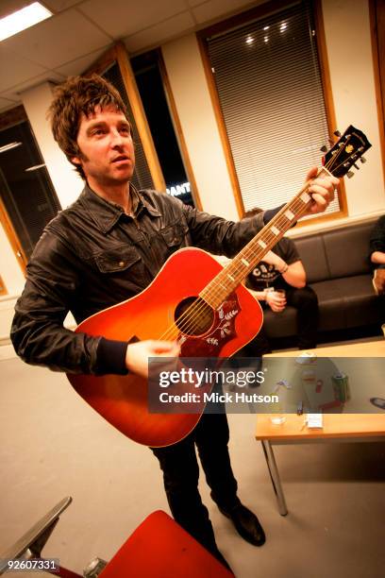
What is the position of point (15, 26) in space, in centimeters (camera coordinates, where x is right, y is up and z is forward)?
(-160, 237, 266)

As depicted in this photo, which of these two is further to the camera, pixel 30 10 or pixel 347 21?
pixel 347 21

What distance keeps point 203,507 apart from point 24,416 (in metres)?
2.80

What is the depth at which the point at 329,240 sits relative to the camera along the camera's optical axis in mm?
3359

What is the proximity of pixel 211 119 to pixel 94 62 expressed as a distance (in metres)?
1.49

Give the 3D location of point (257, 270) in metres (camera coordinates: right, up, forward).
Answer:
(0.61, 0.17, 2.78)

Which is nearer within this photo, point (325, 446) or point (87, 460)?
point (325, 446)

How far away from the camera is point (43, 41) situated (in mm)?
2904

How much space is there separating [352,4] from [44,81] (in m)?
3.56

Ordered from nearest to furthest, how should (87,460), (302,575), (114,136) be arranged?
(114,136)
(302,575)
(87,460)

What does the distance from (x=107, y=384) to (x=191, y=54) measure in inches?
155

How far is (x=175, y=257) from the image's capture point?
107cm

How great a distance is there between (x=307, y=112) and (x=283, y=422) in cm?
349

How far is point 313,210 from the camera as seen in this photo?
3.51 ft

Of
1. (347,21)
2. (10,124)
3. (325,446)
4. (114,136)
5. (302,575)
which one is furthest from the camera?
(10,124)

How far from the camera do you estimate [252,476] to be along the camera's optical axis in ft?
6.07

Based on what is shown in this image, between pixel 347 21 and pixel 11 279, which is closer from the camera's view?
pixel 347 21

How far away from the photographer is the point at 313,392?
1666mm

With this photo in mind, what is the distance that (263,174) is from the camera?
376 cm

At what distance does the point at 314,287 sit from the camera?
3.25 metres

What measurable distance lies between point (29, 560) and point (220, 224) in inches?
50.8

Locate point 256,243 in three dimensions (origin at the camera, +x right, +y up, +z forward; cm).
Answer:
(24, 17, 109)

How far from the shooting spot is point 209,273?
43.4 inches
